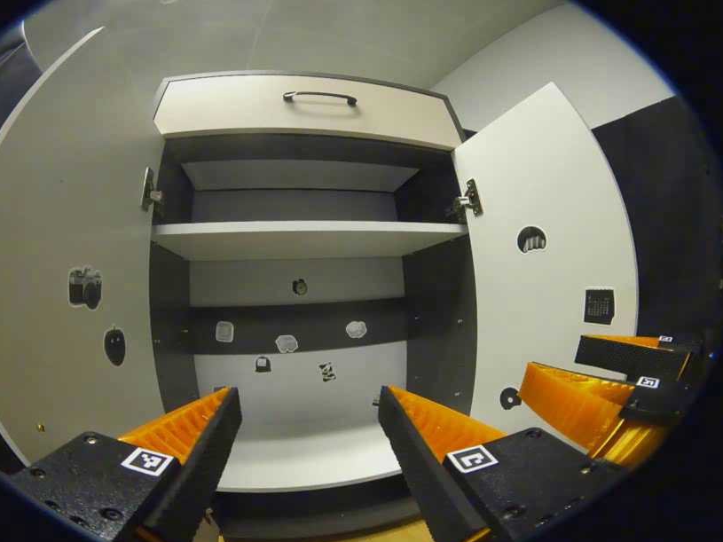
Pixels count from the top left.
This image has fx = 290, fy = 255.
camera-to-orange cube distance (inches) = Orange cube not visible.
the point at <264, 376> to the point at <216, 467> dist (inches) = 21
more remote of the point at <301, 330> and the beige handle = Beige handle not visible.
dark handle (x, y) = <319, 94>
